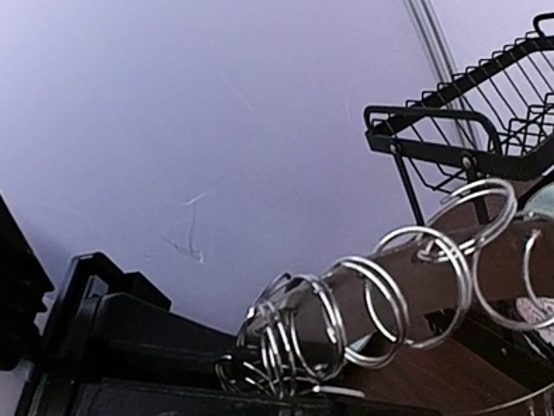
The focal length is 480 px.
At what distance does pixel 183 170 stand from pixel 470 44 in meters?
0.497

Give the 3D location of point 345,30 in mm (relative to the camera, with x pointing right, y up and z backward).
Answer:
(110, 272, -700)

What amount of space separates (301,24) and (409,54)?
8.14 inches

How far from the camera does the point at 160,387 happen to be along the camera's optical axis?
0.447 ft

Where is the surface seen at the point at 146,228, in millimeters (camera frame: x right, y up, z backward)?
(-176, -29, -633)

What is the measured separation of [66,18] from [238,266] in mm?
419

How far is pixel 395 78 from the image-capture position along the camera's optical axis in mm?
750

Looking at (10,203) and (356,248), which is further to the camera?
(356,248)

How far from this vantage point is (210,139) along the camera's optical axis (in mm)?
646

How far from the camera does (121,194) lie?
612mm

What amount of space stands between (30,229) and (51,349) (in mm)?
485

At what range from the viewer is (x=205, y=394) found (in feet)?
0.439

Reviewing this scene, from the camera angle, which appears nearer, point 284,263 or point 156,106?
point 156,106

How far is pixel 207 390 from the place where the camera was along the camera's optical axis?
135mm

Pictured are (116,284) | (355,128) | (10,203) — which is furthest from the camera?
(355,128)

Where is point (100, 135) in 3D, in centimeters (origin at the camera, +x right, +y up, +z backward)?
(-22.9, 9.3, -58.7)

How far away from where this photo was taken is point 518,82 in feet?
2.033

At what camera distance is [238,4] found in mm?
627

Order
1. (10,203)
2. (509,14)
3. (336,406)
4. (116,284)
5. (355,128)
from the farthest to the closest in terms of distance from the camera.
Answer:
(355,128), (509,14), (10,203), (116,284), (336,406)

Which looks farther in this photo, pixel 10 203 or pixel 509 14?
pixel 509 14

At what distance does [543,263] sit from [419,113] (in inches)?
11.02

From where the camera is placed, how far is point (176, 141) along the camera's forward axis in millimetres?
629

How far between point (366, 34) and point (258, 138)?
0.248 m
